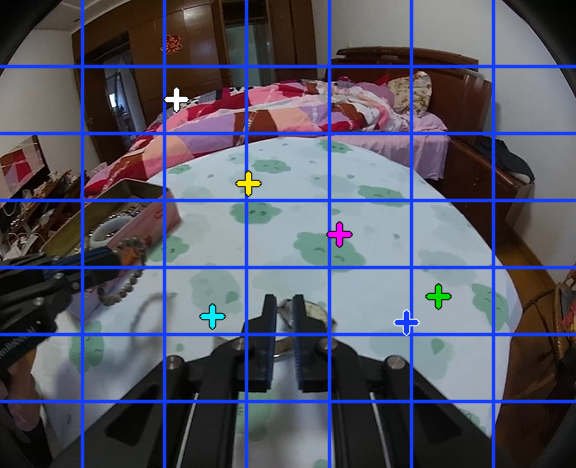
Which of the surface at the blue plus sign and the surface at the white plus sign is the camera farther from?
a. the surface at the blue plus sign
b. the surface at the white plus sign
b
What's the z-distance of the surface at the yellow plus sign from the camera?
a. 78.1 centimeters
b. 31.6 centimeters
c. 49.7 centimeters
b
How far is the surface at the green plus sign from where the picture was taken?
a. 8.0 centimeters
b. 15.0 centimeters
b
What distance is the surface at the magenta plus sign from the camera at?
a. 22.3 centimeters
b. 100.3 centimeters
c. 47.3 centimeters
a
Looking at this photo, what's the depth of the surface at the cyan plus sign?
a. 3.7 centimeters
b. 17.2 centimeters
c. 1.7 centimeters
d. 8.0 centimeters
b
